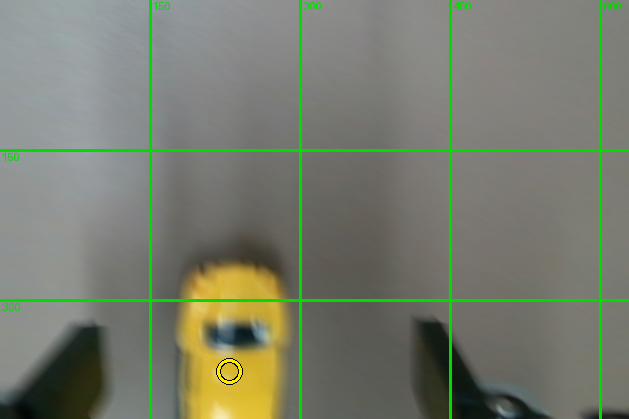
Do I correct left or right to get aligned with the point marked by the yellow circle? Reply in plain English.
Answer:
The point marked by the yellow circle? left.
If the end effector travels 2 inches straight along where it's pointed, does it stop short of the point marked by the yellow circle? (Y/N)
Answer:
N.
